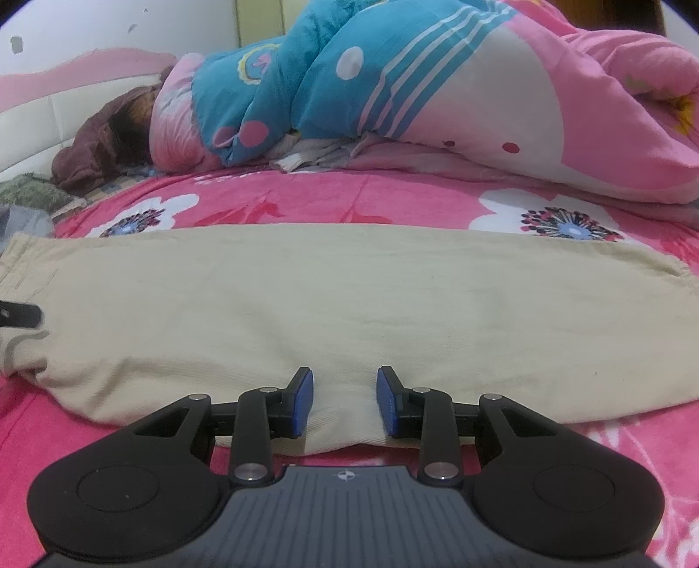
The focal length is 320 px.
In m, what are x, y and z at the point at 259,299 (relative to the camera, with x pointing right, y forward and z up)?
(-0.057, 0.210, 0.000)

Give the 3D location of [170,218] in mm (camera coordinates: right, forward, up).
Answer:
(-262, 427, 119)

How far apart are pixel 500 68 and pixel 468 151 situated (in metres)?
0.134

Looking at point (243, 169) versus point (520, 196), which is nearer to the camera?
point (520, 196)

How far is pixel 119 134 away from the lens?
2.223 feet

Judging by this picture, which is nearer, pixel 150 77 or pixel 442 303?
pixel 442 303

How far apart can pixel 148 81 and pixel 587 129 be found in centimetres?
152.7

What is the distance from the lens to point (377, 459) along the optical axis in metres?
0.113

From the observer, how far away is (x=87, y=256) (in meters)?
0.272

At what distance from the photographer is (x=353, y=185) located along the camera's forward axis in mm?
438

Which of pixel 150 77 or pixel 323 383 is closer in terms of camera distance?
pixel 323 383

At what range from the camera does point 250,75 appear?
50.8cm

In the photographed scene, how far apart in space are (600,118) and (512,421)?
0.372 metres

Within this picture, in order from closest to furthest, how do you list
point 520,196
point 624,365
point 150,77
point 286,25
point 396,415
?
1. point 396,415
2. point 624,365
3. point 520,196
4. point 150,77
5. point 286,25

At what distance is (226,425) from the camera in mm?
87

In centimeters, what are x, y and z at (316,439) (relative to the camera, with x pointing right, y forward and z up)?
(-1.2, 11.9, -5.5)

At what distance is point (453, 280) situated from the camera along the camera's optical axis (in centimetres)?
19.7

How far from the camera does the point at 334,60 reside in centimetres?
41.5

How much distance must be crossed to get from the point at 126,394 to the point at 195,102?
63.4cm

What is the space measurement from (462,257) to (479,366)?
0.098 m

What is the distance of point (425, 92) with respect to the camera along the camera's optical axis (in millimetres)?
346

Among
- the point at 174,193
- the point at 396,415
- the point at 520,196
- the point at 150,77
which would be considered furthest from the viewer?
the point at 150,77

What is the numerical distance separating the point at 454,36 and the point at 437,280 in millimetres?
327
